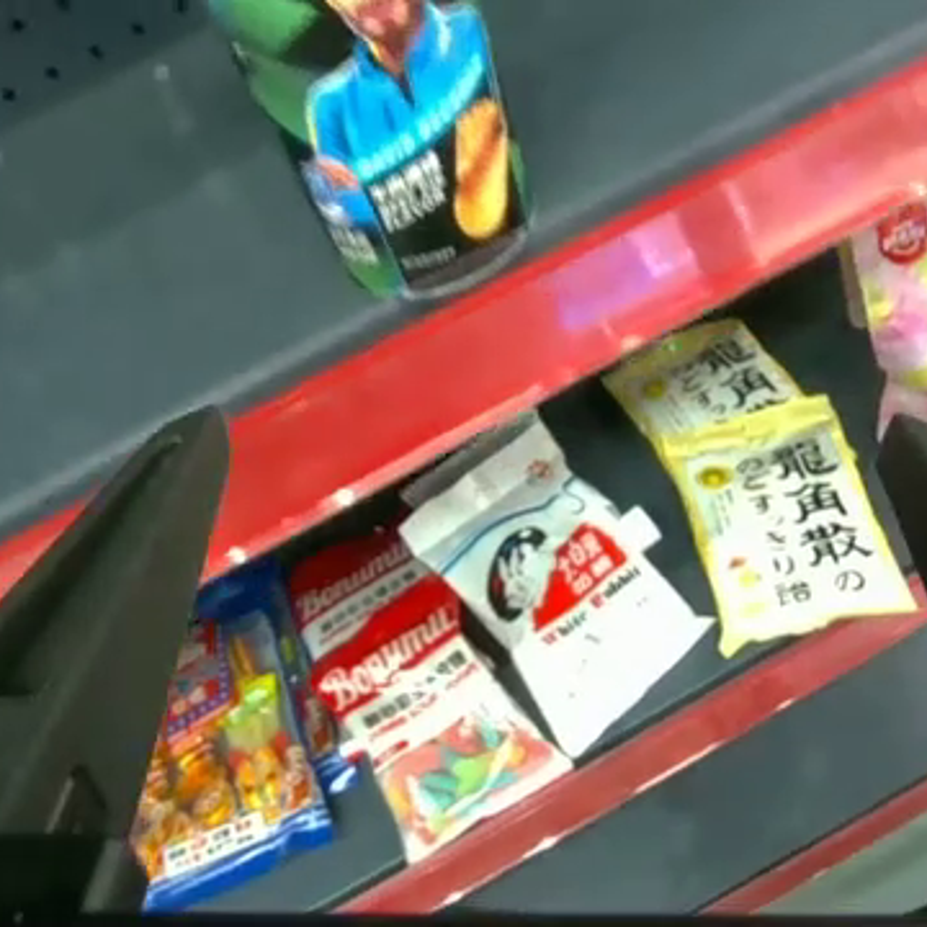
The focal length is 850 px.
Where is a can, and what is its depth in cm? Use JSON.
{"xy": [369, 73], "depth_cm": 20.1}
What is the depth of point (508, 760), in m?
0.58
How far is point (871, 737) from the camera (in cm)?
91.2
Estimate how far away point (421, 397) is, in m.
0.26
